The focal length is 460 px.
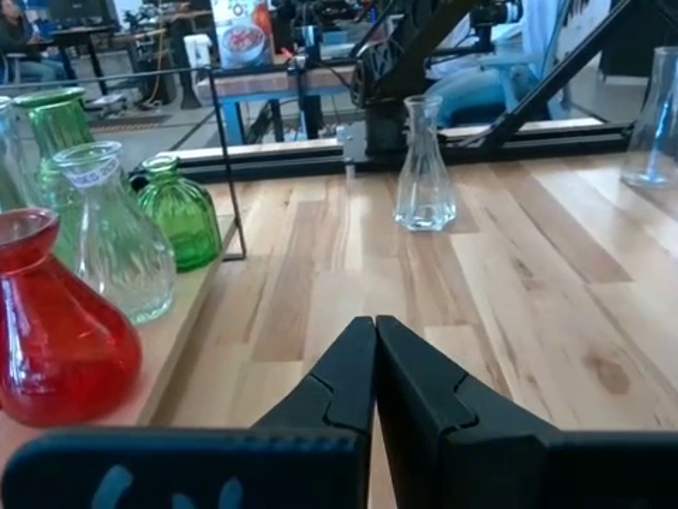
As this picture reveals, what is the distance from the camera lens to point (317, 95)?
1.672 meters

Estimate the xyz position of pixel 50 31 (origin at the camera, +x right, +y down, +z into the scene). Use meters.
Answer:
(-2.628, -2.023, 4.119)

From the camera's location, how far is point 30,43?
407.0cm

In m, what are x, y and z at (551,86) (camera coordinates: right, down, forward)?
(0.274, -0.216, 0.591)

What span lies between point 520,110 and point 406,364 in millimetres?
617

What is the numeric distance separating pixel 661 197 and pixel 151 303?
527 mm

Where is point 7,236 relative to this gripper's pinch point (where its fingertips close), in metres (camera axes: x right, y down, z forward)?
(-0.152, -0.028, 0.084)

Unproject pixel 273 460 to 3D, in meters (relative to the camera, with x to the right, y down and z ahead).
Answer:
(-0.005, 0.016, 0.035)

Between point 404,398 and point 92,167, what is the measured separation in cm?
24.8

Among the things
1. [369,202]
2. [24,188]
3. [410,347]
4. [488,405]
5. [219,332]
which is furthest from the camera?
[369,202]

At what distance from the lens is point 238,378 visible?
31.4 centimetres

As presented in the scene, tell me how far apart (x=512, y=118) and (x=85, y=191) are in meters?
0.541

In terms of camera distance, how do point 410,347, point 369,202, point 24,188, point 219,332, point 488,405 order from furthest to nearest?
1. point 369,202
2. point 219,332
3. point 24,188
4. point 410,347
5. point 488,405

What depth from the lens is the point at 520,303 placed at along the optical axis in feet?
1.176

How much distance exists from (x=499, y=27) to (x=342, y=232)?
164.5 centimetres

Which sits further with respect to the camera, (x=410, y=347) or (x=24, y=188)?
(x=24, y=188)

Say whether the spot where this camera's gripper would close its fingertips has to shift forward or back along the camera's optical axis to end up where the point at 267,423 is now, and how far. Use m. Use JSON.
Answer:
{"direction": "back", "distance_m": 0.051}

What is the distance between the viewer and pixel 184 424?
281 mm

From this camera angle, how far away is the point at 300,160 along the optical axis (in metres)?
0.669

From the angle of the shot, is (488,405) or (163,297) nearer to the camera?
(488,405)

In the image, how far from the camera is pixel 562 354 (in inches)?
12.05

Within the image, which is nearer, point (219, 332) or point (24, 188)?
point (24, 188)

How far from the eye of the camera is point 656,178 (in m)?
0.532

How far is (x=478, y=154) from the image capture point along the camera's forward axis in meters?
0.643

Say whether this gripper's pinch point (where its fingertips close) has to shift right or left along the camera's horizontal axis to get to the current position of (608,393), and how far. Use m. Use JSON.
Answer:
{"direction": "right", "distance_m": 0.153}

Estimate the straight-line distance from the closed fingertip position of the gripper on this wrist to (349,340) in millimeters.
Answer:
22

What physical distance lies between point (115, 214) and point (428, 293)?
24.3 cm
